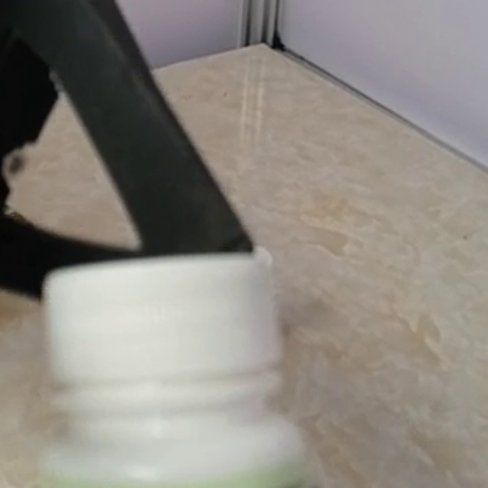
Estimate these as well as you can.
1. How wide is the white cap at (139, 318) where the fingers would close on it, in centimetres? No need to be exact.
1cm
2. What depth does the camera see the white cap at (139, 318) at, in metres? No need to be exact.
0.07m
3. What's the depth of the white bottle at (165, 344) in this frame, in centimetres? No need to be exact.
7cm
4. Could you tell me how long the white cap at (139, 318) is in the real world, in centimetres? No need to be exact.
2cm
